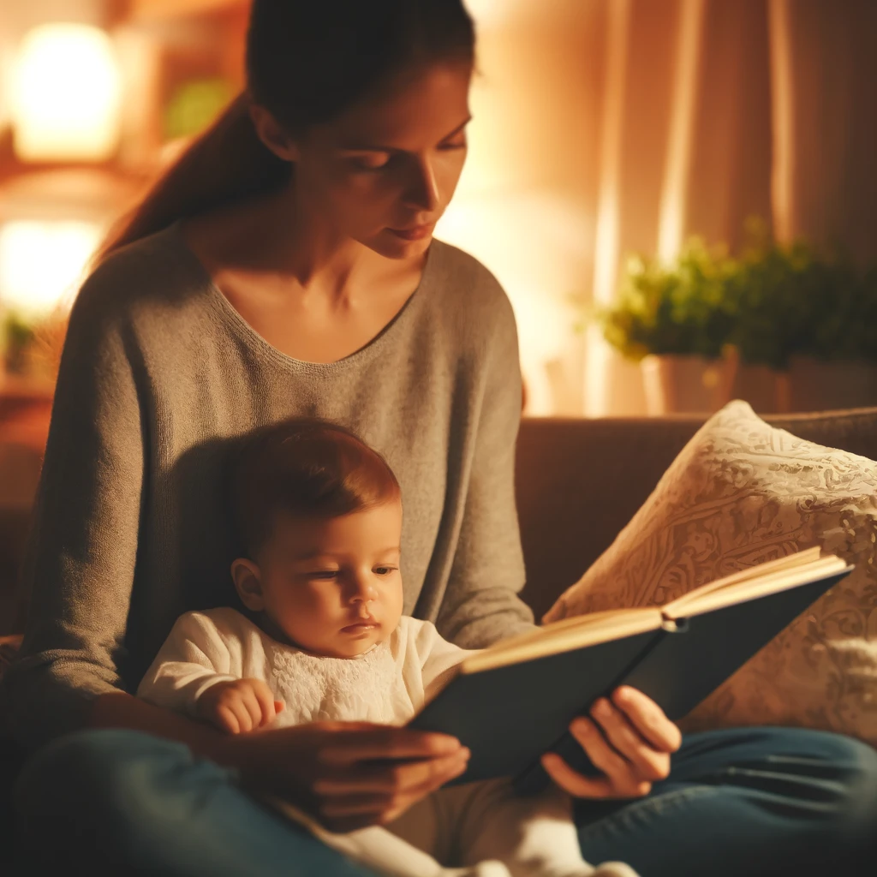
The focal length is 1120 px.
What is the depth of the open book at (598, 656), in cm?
93.3
